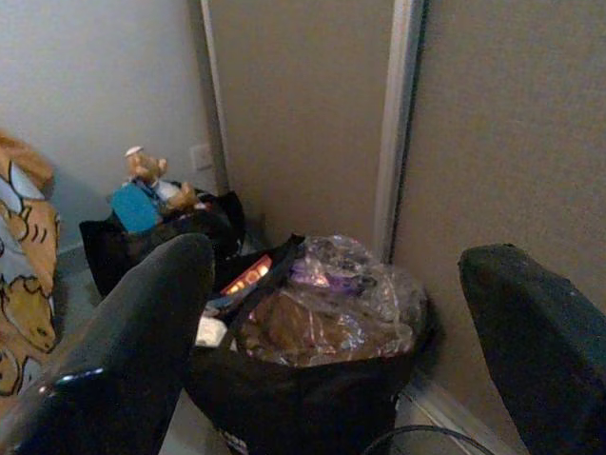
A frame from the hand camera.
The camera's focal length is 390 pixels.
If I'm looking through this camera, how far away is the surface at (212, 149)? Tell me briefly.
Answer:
116.3 cm from the camera.
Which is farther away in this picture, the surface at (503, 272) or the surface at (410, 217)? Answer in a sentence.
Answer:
The surface at (410, 217) is the farther one.
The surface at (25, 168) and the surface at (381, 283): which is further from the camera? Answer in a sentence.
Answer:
It would be the surface at (25, 168).
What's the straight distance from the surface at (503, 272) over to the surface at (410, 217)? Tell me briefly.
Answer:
Roughly 62.4 cm.
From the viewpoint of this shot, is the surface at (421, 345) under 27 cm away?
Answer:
no
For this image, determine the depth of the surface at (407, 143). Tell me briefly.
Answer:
62.7 cm or so.
